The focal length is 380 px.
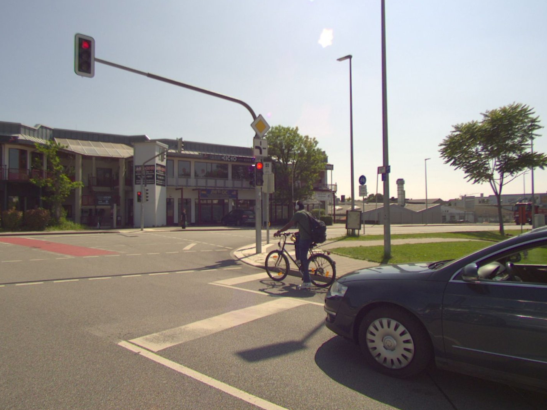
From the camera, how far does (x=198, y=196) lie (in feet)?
135

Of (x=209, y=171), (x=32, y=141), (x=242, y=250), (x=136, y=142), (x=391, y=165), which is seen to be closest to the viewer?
(x=391, y=165)

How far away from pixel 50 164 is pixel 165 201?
11.8 m

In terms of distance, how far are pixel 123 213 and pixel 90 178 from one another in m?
5.17

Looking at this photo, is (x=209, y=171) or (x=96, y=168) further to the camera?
(x=209, y=171)

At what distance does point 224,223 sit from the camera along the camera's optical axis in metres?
40.4

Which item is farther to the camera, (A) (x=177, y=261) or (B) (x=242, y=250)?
(B) (x=242, y=250)

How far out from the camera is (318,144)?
43667 mm

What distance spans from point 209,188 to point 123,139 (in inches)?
409

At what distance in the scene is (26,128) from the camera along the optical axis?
31394 millimetres

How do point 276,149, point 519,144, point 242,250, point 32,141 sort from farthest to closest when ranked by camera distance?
point 276,149, point 32,141, point 519,144, point 242,250

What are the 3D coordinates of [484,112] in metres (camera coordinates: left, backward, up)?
(-15.41, -30.06, 6.64)

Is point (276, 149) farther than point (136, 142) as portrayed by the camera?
Yes

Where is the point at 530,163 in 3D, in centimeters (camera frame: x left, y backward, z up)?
(-1725, -2795, 273)

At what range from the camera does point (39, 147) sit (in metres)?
28.7

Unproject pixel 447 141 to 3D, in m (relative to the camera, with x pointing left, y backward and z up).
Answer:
(-12.67, -29.70, 4.58)

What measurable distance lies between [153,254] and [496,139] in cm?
2474

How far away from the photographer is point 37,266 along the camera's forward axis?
31.2 ft

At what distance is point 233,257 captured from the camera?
41.1 feet

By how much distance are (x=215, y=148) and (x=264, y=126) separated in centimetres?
3042

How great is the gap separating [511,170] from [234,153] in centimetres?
2654

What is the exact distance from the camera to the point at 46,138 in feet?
112

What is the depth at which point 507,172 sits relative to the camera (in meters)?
28.3
